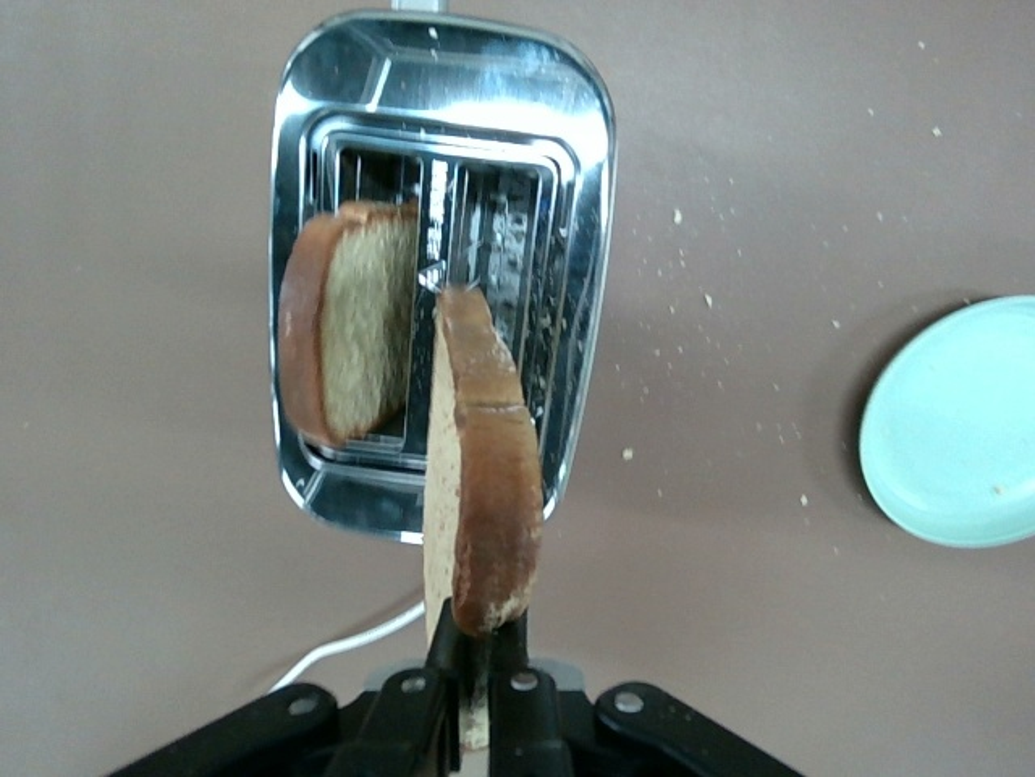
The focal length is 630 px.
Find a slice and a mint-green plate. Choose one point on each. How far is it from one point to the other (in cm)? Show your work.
Slice: pixel (346, 290), depth ≈ 25.8 cm
Mint-green plate: pixel (946, 437), depth ≈ 48.5 cm
Difference in the image plane ≈ 41.1 cm
Depth difference = 48.5 - 25.8 = 22.7 cm
Straight-line distance = √(difference in the image plane² + depth difference²) = √(41.1² + 22.7²) = 47.0 cm
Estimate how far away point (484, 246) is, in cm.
27.9
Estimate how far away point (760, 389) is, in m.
0.48
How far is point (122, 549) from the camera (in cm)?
54.3
